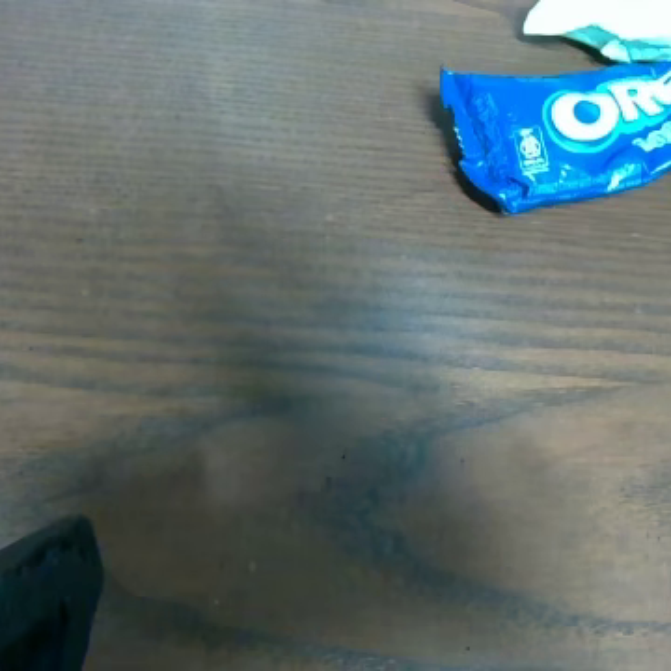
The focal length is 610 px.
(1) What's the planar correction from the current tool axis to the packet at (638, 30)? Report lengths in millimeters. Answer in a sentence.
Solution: The sideways and vertical offset from the gripper's axis to the packet at (638, 30) is 107 mm right and 77 mm up.
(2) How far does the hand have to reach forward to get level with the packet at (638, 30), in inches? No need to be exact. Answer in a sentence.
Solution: For the fingertips to be even with the packet at (638, 30), the arm must advance 8 in.
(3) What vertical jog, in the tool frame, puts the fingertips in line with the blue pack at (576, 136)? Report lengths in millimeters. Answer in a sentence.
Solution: The gripper's vertical error to the blue pack at (576, 136), expressed in its own frame, is 41 mm up.
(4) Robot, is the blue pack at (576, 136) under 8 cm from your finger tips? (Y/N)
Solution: N
